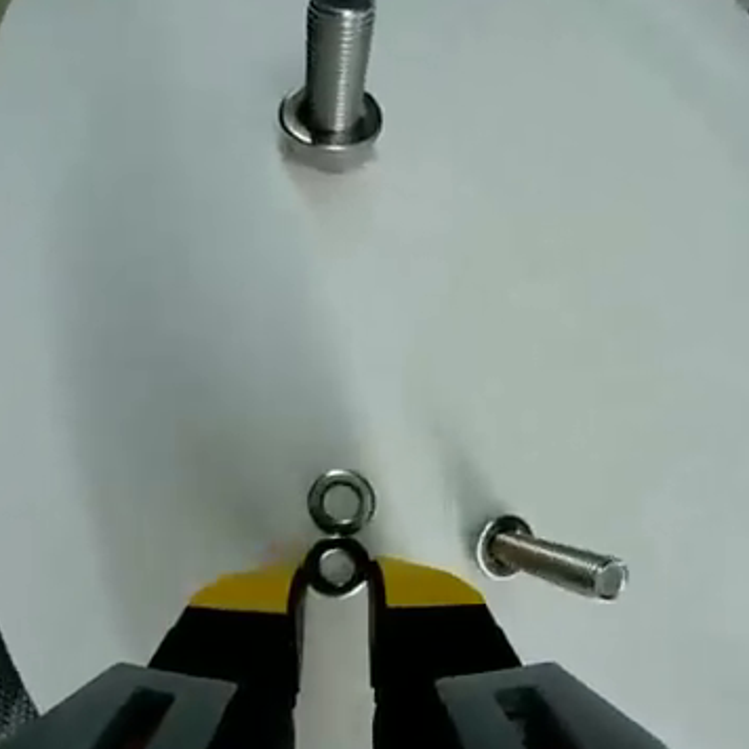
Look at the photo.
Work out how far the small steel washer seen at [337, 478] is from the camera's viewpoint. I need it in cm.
13.1

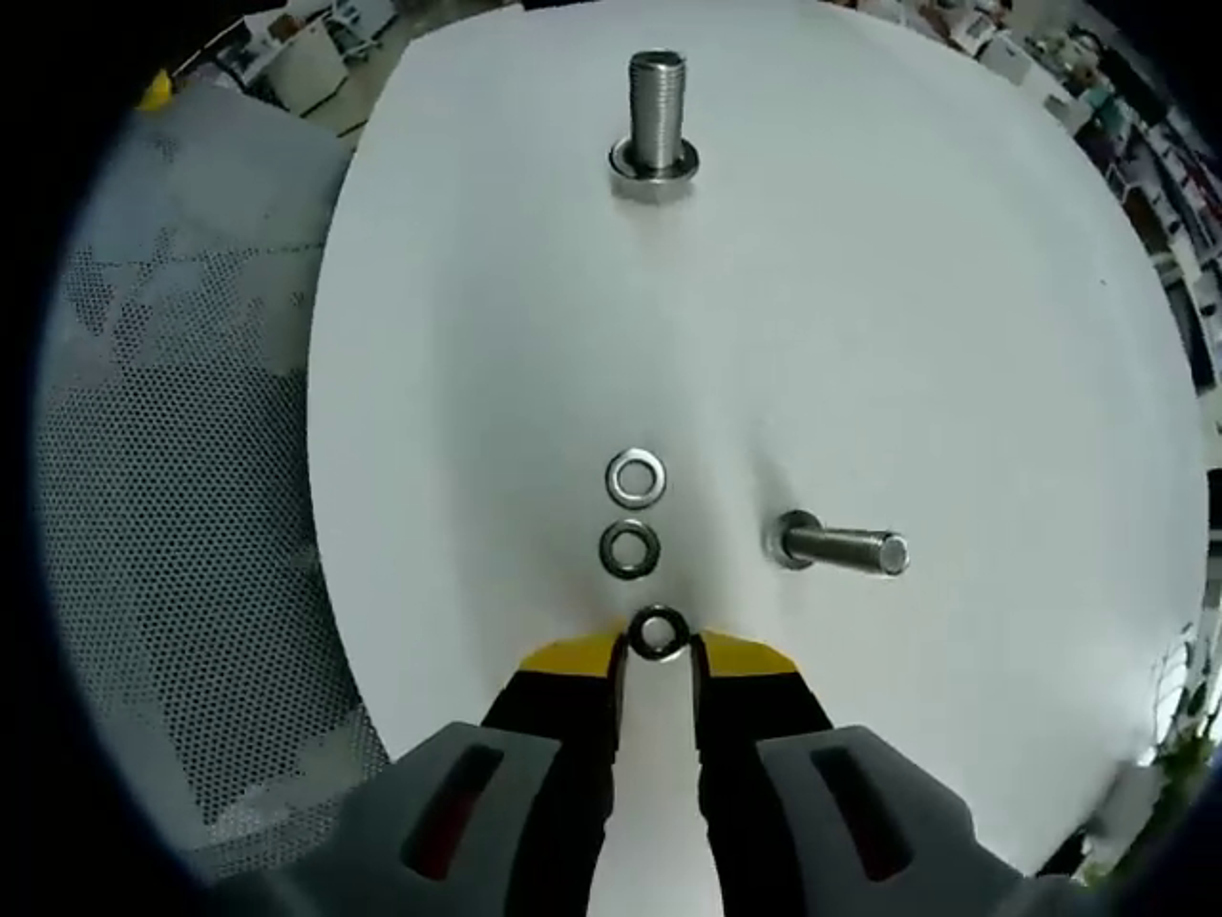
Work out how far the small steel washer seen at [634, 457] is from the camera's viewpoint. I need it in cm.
13.3

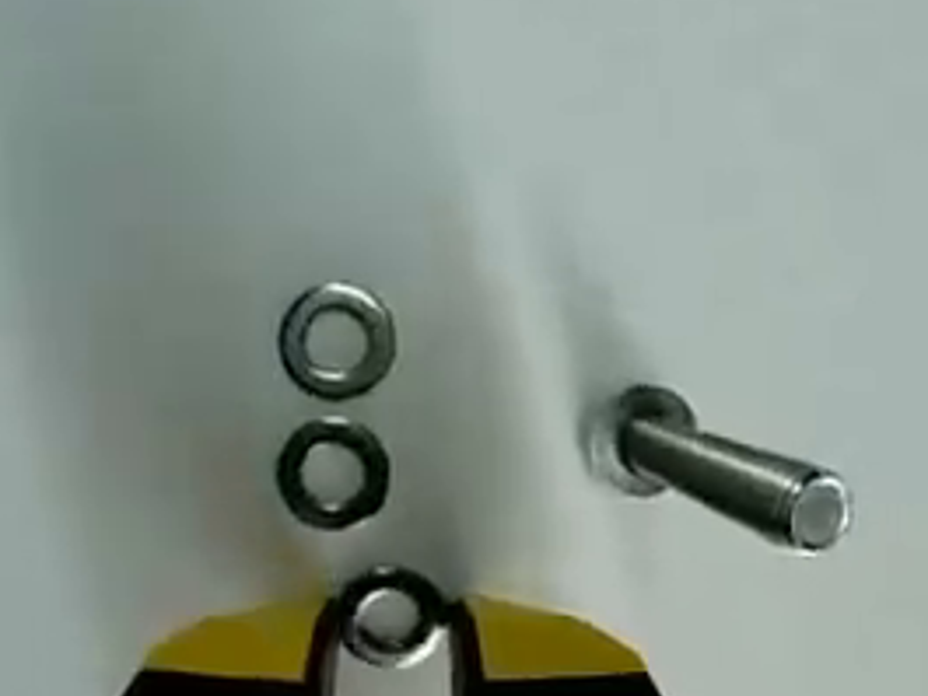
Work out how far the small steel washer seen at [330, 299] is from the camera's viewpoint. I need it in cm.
12.8

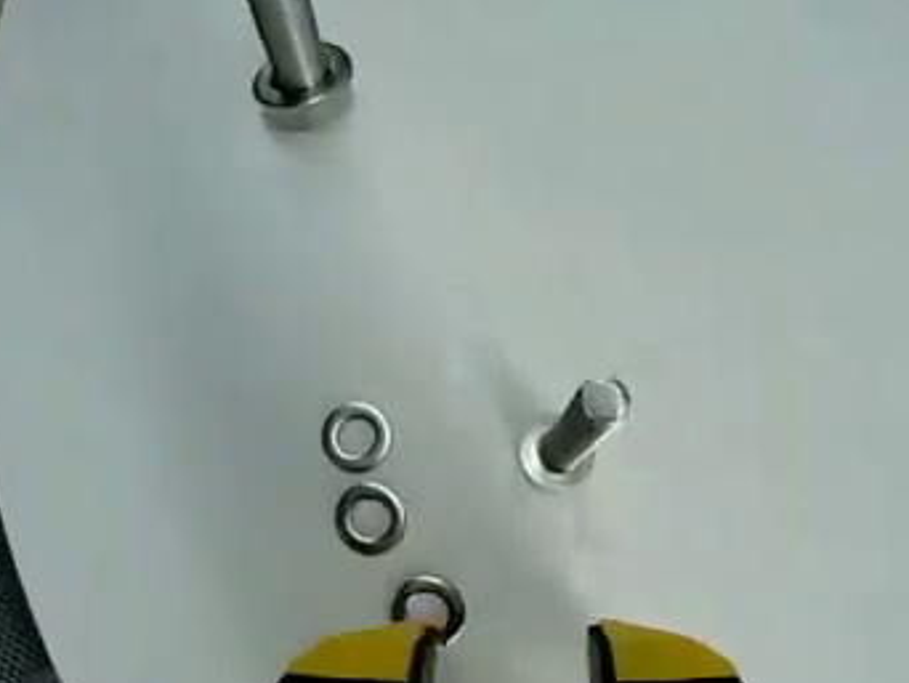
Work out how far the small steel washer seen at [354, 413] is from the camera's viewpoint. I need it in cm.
15.7

